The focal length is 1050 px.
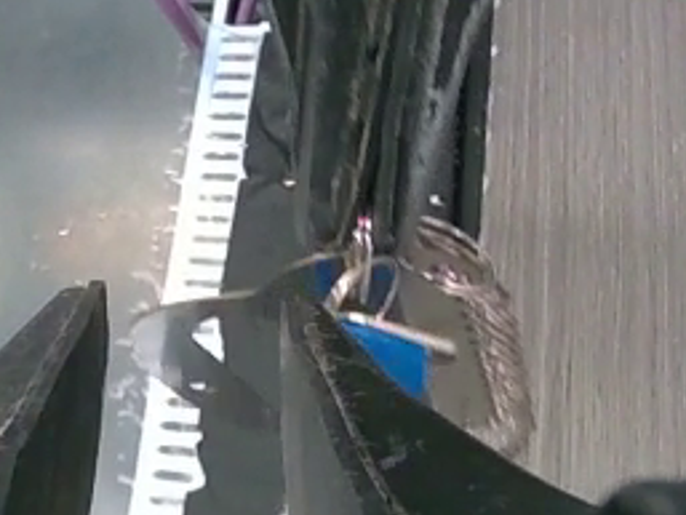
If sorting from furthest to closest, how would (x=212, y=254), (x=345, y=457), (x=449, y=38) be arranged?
(x=212, y=254) → (x=449, y=38) → (x=345, y=457)

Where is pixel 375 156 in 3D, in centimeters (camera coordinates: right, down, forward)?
(0.5, -1.6, 16.7)

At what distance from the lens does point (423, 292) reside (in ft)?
0.64

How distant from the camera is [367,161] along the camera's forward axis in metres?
0.17

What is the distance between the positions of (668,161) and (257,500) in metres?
0.23

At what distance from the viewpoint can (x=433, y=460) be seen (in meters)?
0.09

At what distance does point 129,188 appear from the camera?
0.50 m

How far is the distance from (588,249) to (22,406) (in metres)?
0.40

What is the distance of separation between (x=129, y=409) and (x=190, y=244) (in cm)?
8.2

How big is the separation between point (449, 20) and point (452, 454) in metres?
0.08

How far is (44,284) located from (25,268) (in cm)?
1.3

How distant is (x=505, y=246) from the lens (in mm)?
477

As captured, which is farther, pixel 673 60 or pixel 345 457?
pixel 673 60

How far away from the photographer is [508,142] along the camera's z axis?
49.5 centimetres

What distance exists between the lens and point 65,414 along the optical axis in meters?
0.11

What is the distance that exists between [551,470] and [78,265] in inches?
9.00

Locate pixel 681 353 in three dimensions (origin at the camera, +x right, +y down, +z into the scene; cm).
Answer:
(13.8, 3.9, 45.4)

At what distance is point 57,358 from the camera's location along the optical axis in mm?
111

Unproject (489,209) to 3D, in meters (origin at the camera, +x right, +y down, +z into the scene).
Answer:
(0.065, -0.022, 0.484)

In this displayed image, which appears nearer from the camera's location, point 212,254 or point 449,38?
point 449,38

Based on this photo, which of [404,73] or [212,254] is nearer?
[404,73]

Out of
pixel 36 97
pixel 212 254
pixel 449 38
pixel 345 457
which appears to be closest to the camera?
pixel 345 457

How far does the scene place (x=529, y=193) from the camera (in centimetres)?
48.5
